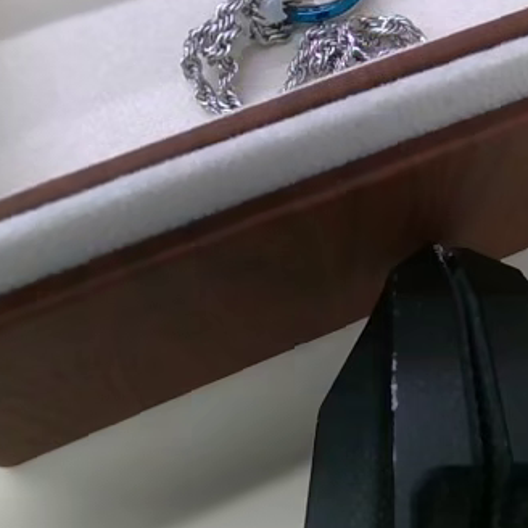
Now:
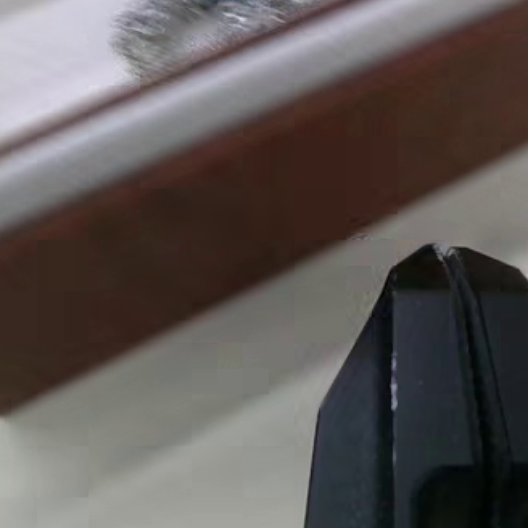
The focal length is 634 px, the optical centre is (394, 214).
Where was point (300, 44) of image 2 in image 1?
moved
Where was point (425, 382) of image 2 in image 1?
on the gripper
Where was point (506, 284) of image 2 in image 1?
on the gripper
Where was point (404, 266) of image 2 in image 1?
on the gripper
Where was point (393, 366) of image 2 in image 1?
on the gripper
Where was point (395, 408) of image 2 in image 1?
on the gripper
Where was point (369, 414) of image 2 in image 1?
on the gripper
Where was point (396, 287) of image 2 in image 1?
on the gripper
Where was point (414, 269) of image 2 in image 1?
on the gripper
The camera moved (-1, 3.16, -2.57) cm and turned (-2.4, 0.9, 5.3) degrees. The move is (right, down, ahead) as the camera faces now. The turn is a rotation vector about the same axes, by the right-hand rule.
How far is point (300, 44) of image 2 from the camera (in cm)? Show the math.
Same point in image 1: it moved, so can't triangulate
Depth by eye ≈ 8.5 cm
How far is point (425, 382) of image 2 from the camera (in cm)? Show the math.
Same point in image 1: it moves with the camera, so can't triangulate
Depth by eye ≈ 6.2 cm
